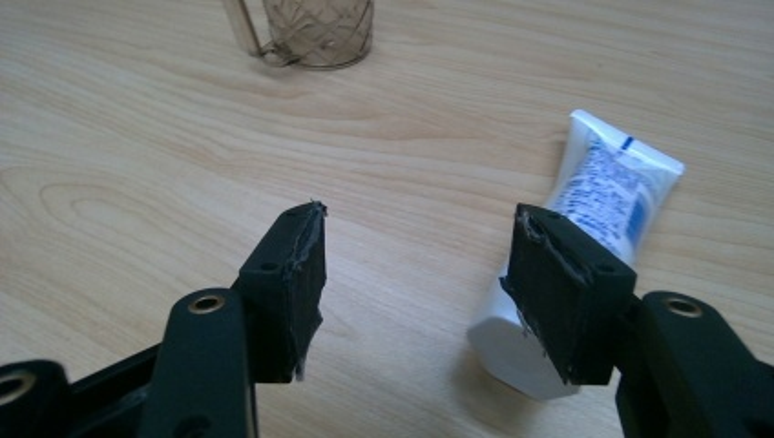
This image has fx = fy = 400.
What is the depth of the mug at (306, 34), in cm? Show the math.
True size ≈ 8.8 cm
Edges: (234, 34), (371, 34)
Size in the image = 371 - 234 = 137 px
Depth = focal length * true size / size in the image = 400 * 8.8 / 137 = 25.7 cm
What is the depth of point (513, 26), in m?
0.321
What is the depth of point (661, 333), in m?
0.060
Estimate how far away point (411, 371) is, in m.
0.143
